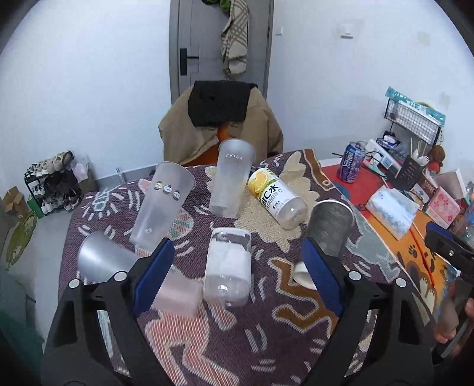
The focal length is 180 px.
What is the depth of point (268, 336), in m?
0.190
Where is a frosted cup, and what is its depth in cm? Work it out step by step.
Position in the image: (236, 158)
Edges: (225, 217), (239, 139)
Apparent size = √((239 − 225)² + (217 − 139)²) = 79 px
Real size ≈ 16.4 cm
Depth = focal length × real size ÷ apparent size = 180 × 16.4 ÷ 79 = 37.4 cm
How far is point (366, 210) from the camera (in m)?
0.393
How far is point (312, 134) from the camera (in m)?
1.201
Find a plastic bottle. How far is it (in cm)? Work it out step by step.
Position in the image: (287, 208)
Edges: (266, 208), (288, 187)
Apparent size = √((288 − 266)² + (208 − 187)²) = 30 px
Real size ≈ 5.7 cm
Depth = focal length × real size ÷ apparent size = 180 × 5.7 ÷ 30 = 34.2 cm
